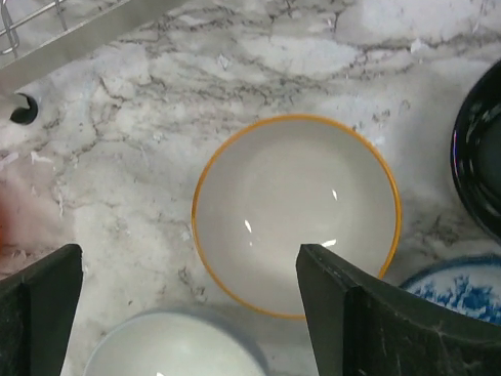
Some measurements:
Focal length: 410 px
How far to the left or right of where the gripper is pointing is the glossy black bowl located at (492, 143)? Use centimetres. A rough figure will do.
Should be 17 centimetres to the right.
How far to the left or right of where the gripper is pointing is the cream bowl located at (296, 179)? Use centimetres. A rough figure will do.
Should be 6 centimetres to the right.
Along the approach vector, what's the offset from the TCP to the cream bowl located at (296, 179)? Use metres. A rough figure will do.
About 0.10 metres, forward only.
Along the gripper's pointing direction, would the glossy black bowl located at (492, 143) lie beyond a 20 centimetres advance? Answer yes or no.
No.
